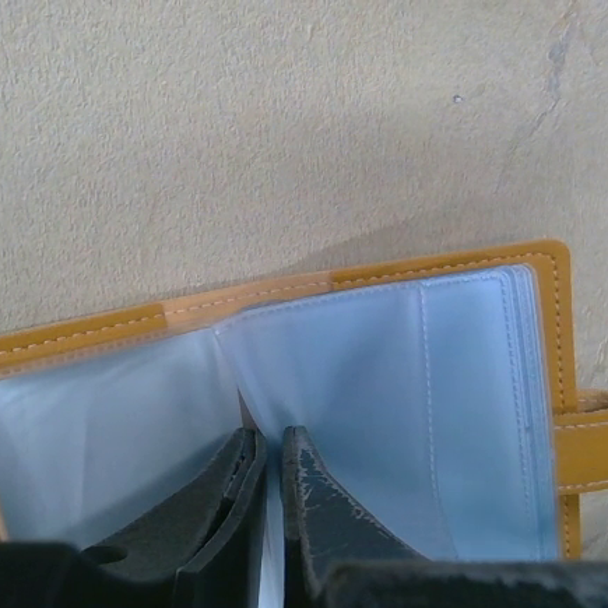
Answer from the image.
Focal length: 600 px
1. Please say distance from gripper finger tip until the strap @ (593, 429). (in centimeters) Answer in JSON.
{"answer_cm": 7.9}
